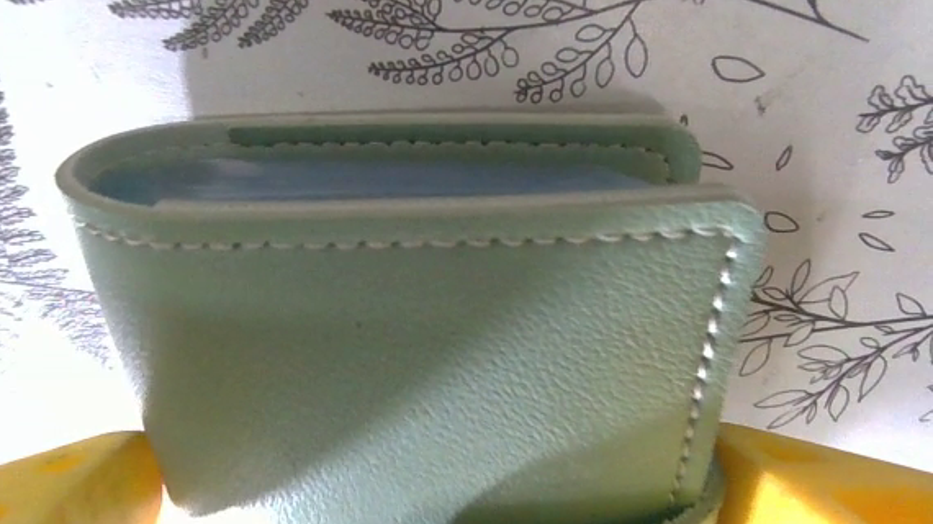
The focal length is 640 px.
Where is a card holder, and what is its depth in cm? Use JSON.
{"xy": [426, 364], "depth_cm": 6.8}
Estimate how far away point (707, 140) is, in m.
0.08
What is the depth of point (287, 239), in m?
0.06
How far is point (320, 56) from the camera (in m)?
0.08
